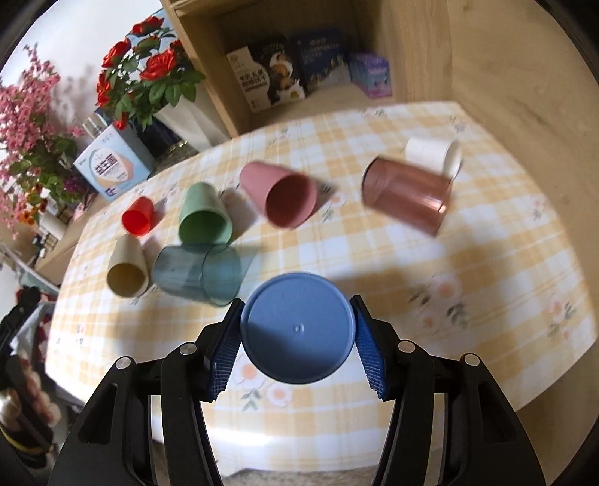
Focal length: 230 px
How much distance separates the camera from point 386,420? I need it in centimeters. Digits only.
14.7
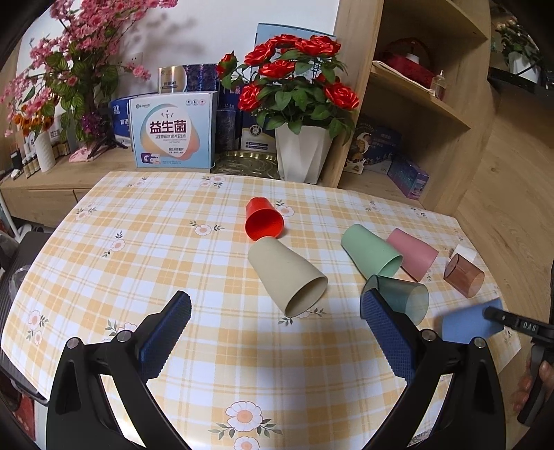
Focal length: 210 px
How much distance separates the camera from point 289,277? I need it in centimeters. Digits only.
24.4
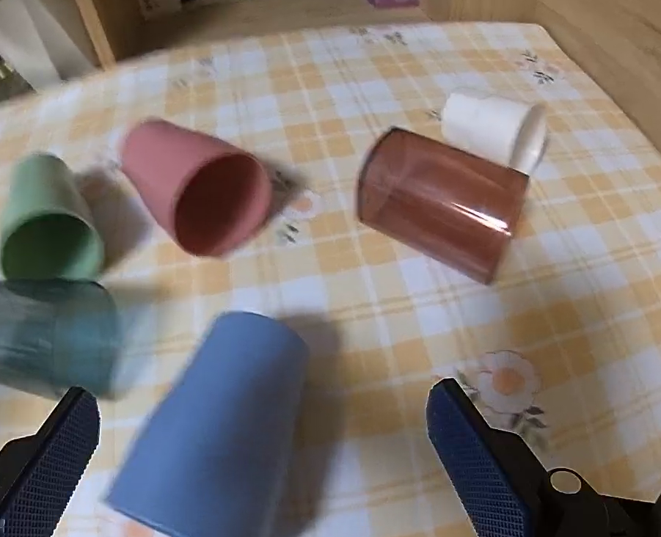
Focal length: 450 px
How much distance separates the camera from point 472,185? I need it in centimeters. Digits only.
23.6
